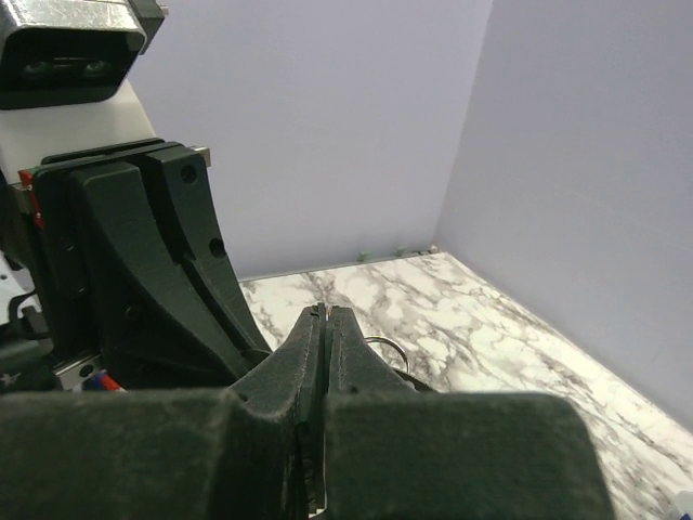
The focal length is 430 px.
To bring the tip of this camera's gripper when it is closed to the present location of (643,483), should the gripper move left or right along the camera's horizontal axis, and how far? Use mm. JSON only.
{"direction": "right", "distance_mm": 366}

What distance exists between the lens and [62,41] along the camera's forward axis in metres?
0.125

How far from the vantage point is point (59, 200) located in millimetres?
142

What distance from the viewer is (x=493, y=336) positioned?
0.735 metres

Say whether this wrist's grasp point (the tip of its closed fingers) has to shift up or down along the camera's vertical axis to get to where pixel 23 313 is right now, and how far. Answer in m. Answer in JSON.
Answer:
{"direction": "down", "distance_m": 0.027}

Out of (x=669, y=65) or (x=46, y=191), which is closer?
(x=46, y=191)

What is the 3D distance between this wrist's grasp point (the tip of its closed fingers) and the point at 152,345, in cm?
8.0

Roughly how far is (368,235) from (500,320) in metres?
0.330

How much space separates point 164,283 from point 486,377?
22.91 inches

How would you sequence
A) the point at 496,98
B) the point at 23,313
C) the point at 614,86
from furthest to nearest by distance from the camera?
the point at 496,98 → the point at 614,86 → the point at 23,313

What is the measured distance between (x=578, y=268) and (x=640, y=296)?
0.107m

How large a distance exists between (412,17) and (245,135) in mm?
360

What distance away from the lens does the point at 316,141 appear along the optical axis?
2.518ft

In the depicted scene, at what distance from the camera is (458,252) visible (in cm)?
98.7

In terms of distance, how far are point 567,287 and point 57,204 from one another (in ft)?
2.586

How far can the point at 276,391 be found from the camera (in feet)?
0.254

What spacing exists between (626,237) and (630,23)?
31.2cm

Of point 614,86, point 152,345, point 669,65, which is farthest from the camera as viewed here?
point 614,86

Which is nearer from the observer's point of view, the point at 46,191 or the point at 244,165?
the point at 46,191

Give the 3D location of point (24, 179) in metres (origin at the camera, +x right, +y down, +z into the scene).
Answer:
(-0.107, -0.028, 0.138)

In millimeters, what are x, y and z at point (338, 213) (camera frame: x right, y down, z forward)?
(-23, -101, 872)

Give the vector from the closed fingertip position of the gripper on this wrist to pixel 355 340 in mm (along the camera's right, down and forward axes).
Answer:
(7, 0, -41)

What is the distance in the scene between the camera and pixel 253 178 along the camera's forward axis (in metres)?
0.745

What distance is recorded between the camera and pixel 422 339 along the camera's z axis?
27.41 inches

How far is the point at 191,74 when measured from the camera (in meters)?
0.618

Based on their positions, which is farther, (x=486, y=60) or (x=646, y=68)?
(x=486, y=60)

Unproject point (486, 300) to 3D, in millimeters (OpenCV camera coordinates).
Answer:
(269, 74, 834)
